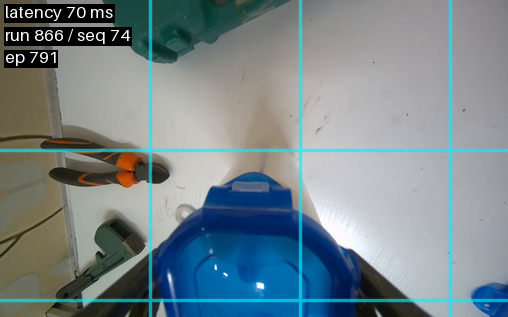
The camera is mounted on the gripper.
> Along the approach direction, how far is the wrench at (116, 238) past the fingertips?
108 mm
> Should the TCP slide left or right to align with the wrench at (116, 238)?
left
